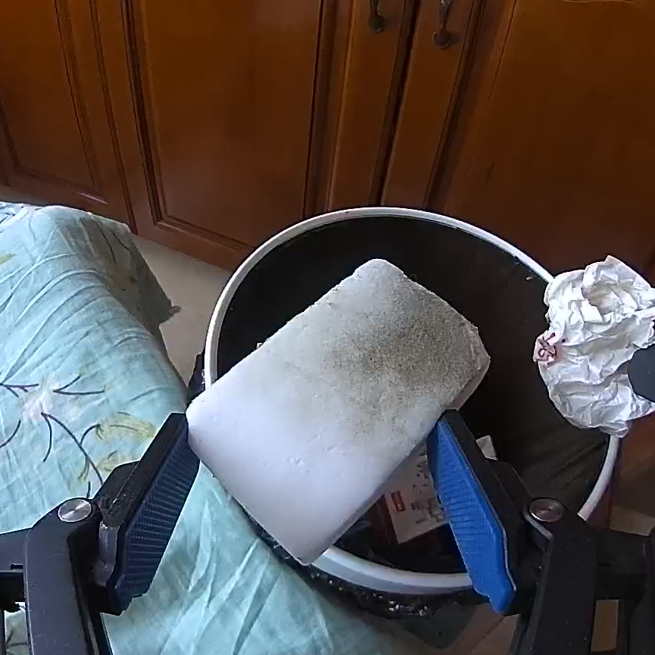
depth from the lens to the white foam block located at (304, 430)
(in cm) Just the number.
10.7
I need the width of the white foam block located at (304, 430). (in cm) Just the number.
4.6
